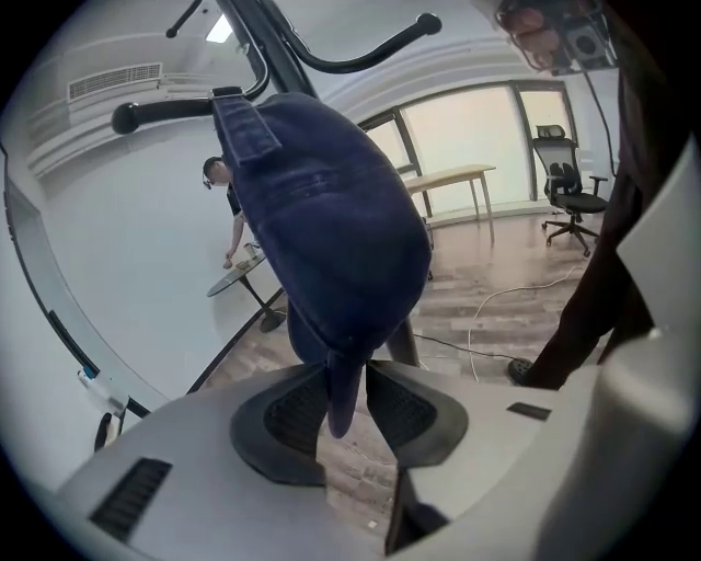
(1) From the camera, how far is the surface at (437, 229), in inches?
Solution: 83.3 inches
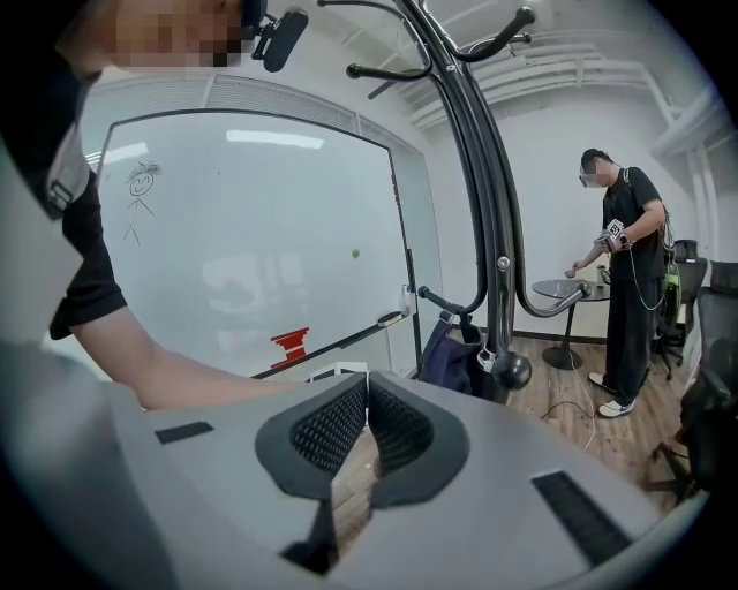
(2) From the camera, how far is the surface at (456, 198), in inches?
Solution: 70.3 inches
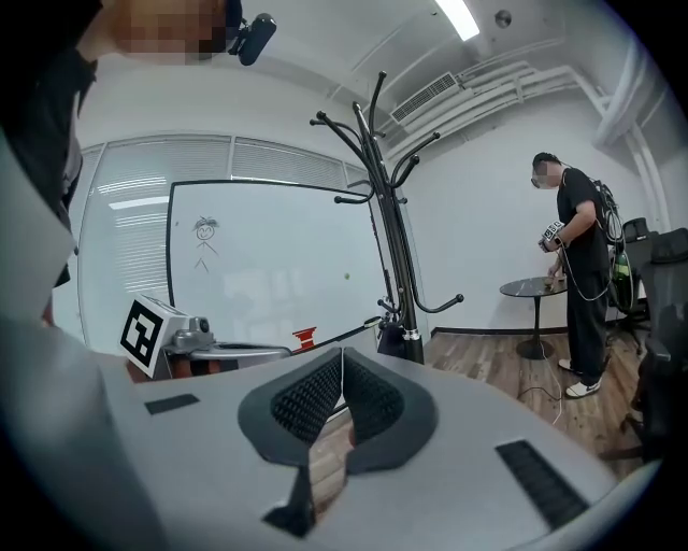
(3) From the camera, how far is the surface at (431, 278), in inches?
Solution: 86.0 inches
